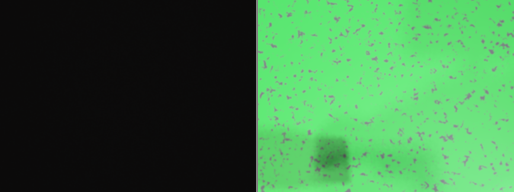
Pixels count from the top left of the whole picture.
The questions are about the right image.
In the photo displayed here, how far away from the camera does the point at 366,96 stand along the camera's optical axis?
8.45 inches

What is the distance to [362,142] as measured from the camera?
0.210 meters

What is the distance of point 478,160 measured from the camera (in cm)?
20.6

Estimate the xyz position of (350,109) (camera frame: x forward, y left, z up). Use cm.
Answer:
(21.3, 2.2, -0.8)

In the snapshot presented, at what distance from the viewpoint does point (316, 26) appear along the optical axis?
0.224 metres

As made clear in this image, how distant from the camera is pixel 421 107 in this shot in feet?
0.697

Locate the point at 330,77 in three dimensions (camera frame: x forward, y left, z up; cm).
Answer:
(21.7, 3.5, 1.1)

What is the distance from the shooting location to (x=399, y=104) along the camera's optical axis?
0.213 m

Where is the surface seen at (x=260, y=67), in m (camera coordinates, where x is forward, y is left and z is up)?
(0.220, 0.081, 0.018)

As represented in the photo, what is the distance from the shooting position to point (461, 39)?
21.9 cm

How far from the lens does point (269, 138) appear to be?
0.694 feet

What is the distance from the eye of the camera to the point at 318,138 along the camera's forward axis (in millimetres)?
211
